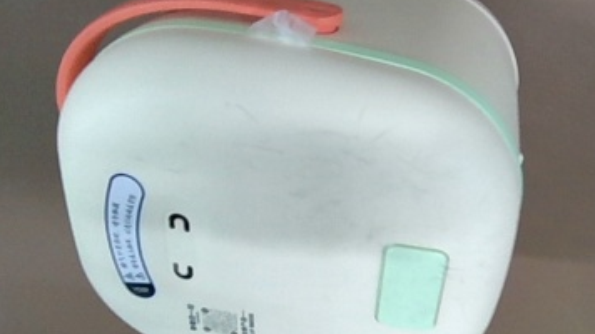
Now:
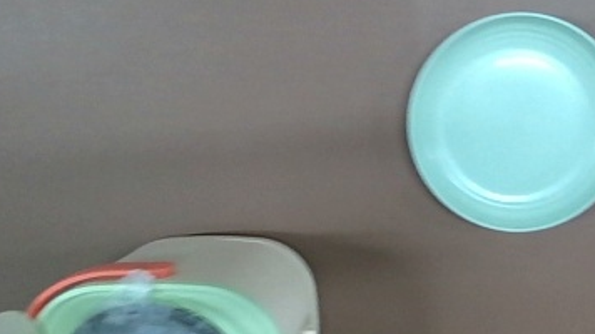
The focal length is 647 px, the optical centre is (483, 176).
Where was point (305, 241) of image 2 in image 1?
[506, 0]
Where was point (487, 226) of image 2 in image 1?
out of view
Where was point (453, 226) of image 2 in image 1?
out of view
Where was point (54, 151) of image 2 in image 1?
out of view
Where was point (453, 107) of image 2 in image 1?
out of view
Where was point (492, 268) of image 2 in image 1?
out of view
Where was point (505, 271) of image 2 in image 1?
out of view
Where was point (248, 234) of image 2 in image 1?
out of view
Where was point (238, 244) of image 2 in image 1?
out of view
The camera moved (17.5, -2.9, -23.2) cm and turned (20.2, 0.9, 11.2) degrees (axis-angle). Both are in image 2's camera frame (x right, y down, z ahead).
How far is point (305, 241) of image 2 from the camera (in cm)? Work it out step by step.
Same point in image 1: (506, 0)
Lens distortion: small
Without the rotation = (506, 0) rotated by (-20.2, -0.9, -11.2) degrees = (484, 231)
Shift in x = 484 - 305 = 179 px
Pixels from centre = 484 - 483 = 1 px
Depth = (focal length · move right - pixels from centre · move ahead) / shift = (647 · 17.5 - 1 · (-23.2)) / 179 = (11322.5 - (-23.2)) / 179 = 11345.7 / 179 = 63.4 cm
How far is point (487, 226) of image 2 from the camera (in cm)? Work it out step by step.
Same point in image 1: out of view, so can't triangulate
Depth by eye ≈ 60.2 cm
